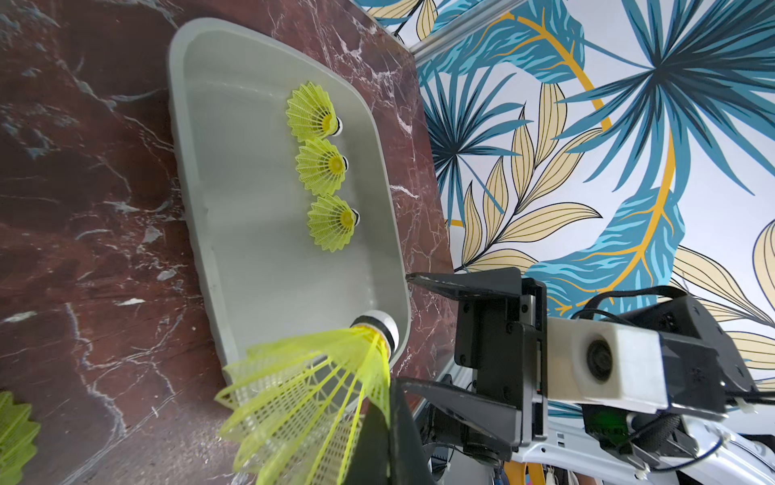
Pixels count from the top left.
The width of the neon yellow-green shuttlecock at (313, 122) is 6.0 centimetres.
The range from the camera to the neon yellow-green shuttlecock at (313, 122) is 35.6 centimetres.
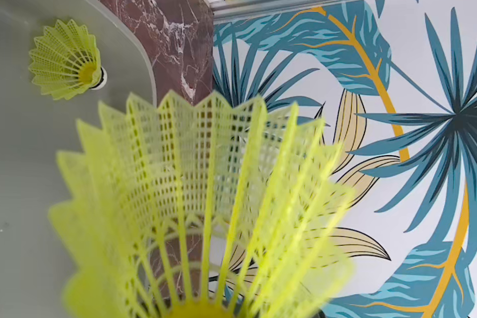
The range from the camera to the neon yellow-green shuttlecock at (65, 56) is 31.4 centimetres.
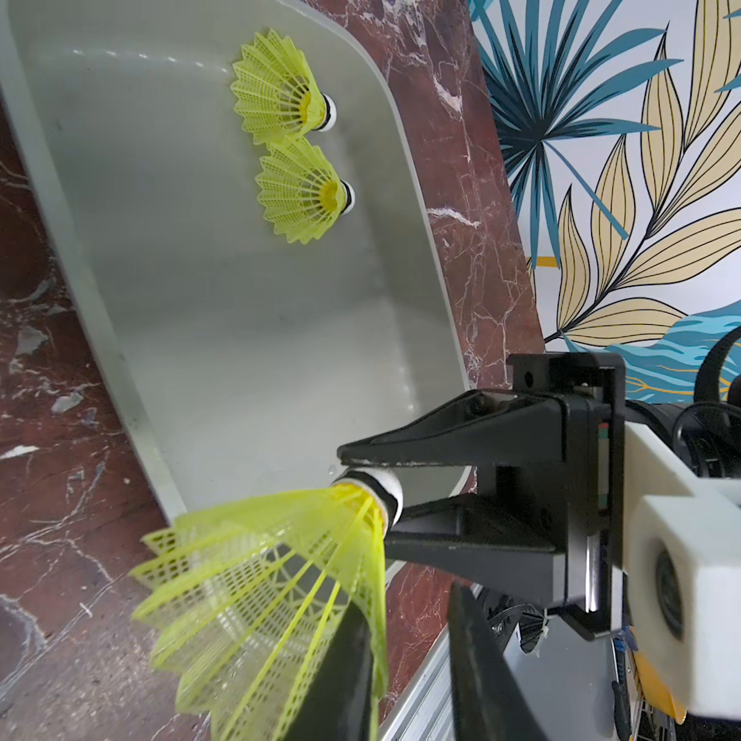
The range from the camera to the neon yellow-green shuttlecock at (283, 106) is 30.7 centimetres.
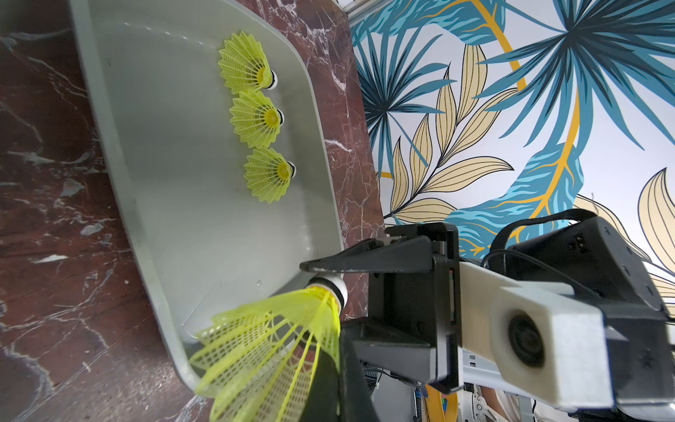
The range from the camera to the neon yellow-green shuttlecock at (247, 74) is 31.1 centimetres.
